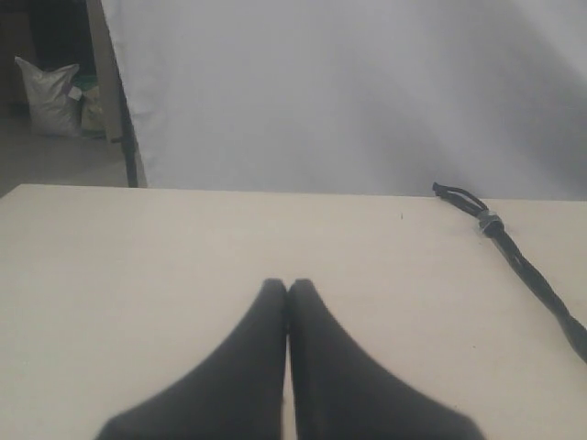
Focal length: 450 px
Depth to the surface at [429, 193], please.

It's roughly 77.7 cm from the lens.

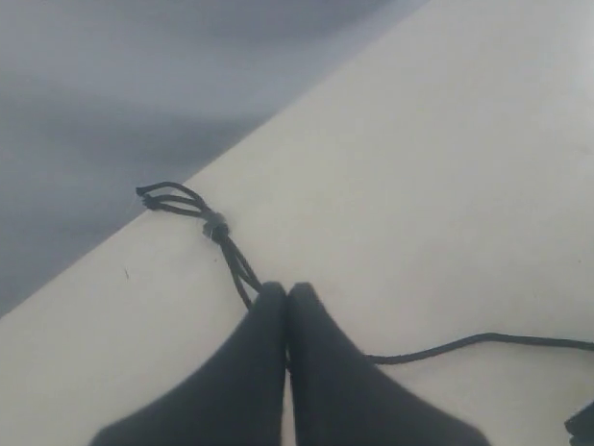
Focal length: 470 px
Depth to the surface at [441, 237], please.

It's roughly 51.5 cm from the lens.

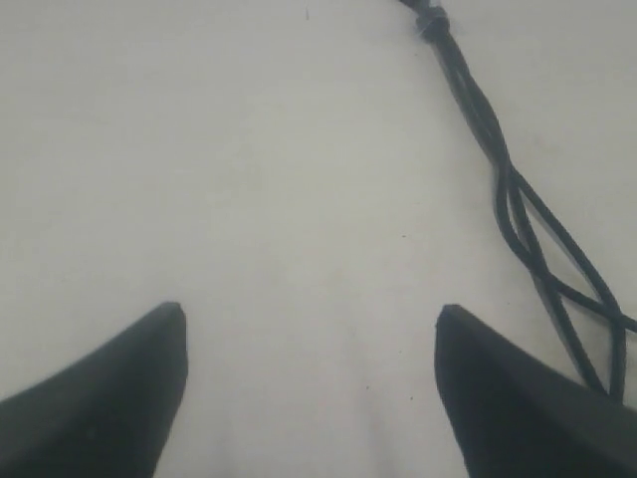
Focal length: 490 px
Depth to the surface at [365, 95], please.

It's roughly 39.8 cm from the lens.

